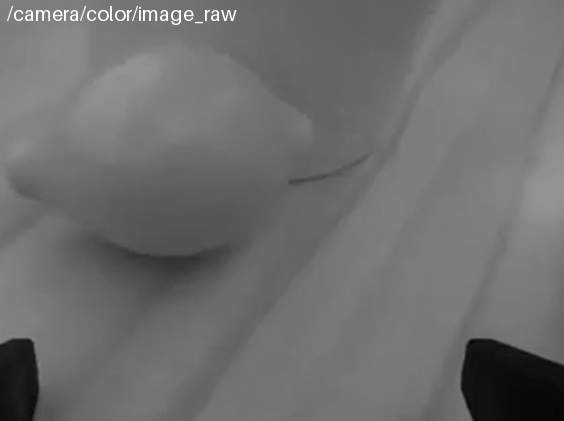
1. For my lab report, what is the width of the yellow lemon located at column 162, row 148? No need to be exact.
45 mm.
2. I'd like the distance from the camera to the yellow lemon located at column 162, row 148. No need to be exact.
112 mm.
